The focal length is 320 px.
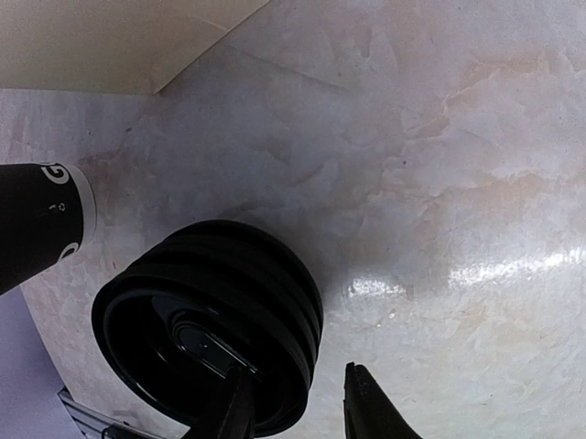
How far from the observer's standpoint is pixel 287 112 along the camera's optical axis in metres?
0.136

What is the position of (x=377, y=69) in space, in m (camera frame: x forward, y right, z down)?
(0.120, 0.034, -0.062)

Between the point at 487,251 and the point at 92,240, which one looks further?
the point at 92,240

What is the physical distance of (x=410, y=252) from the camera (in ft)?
0.437

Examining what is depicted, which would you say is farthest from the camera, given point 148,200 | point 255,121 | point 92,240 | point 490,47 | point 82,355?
point 82,355

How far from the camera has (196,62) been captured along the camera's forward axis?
0.470ft

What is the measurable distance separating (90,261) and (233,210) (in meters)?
0.135

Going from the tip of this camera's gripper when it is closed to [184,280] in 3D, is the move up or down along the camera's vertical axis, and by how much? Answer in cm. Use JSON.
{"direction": "up", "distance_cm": 3.2}

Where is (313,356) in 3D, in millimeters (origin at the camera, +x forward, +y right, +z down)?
(113, 7, 50)

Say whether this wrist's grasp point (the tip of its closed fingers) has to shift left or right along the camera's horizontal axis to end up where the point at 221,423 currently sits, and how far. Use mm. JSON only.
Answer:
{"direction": "left", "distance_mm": 18}

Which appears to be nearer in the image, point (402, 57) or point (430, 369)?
point (402, 57)

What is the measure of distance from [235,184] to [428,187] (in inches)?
3.44

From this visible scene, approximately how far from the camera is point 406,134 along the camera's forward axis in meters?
0.123

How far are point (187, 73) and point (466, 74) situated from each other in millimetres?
130

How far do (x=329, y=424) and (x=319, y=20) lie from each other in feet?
0.716

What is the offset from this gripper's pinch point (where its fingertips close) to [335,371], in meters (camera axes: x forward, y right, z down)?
(0.065, 0.021, 0.031)

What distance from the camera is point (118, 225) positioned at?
185 mm

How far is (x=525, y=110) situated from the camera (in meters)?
0.104

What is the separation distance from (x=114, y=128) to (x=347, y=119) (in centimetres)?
13.7

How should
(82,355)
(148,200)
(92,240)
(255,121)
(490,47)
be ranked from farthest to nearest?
(82,355) → (92,240) → (148,200) → (255,121) → (490,47)

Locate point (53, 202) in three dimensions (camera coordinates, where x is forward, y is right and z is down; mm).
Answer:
(154, -142, -10)

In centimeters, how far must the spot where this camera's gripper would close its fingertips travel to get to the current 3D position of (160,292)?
5.2

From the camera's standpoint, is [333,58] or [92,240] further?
[92,240]

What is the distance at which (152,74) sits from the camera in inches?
5.30

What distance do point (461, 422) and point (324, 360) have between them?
0.300ft

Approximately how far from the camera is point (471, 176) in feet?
0.387

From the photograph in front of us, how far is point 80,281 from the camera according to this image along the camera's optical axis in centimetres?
21.7
